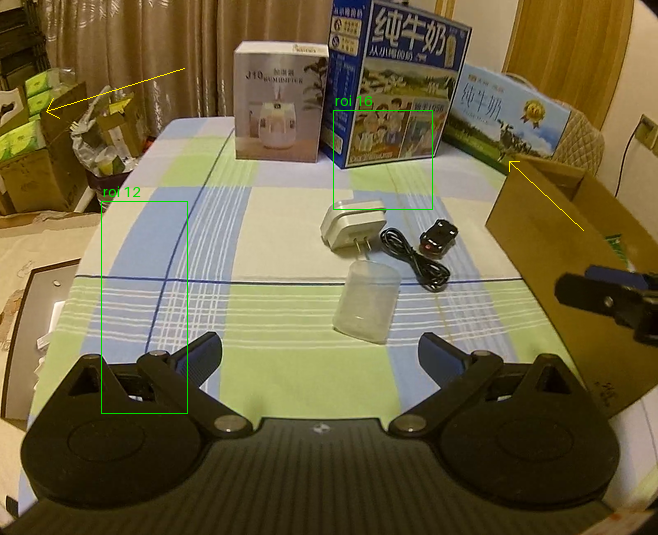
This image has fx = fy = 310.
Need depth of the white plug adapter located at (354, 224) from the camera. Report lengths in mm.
305 mm
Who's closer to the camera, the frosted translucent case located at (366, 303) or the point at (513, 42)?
the frosted translucent case located at (366, 303)
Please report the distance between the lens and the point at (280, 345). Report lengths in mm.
259 mm
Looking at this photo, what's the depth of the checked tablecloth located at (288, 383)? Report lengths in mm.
234 mm
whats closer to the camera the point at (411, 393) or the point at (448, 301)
the point at (411, 393)
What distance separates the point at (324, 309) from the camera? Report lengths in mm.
290 mm
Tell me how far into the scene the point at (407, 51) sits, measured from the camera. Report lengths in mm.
361 mm
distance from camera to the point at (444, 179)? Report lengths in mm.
499 mm
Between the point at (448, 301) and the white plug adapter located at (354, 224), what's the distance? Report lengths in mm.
132 mm
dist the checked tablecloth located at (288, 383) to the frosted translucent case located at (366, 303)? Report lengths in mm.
113 mm
